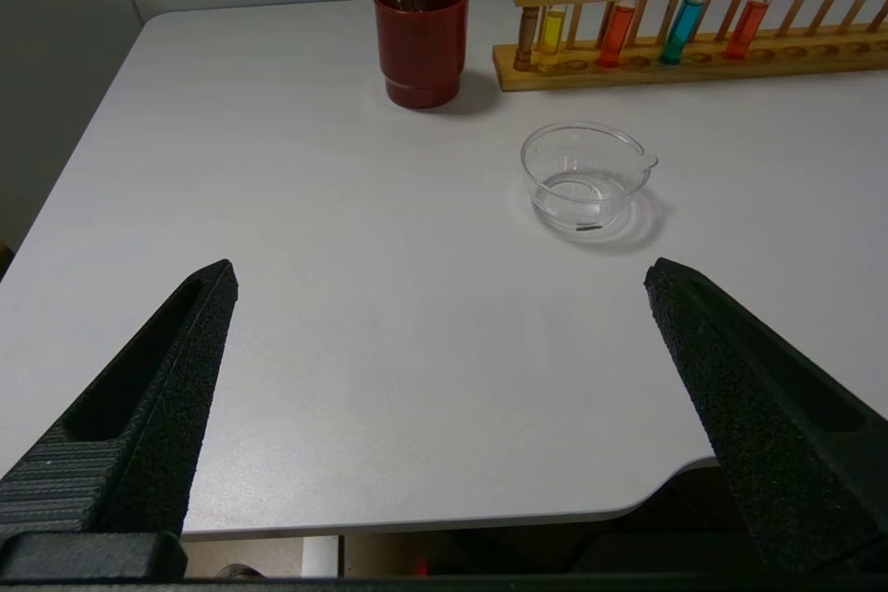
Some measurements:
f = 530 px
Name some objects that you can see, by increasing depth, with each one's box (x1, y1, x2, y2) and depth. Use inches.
1. clear glass bowl: [521, 122, 658, 234], 16.2 in
2. dark red cup: [373, 0, 468, 109], 17.4 in
3. test tube: [537, 5, 568, 72], 19.4 in

